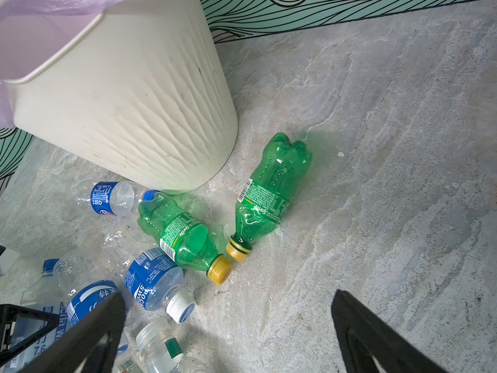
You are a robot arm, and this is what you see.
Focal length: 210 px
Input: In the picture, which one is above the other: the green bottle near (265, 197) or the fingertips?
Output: The green bottle near (265, 197)
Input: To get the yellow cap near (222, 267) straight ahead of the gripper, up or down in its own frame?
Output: Down
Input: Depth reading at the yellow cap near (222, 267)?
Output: 9.9 in
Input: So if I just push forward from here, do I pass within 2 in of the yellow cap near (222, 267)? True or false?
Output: False
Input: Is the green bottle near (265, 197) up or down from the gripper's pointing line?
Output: Down
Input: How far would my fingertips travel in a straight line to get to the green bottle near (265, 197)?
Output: 6.5 in
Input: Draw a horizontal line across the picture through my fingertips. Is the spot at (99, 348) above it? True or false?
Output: False
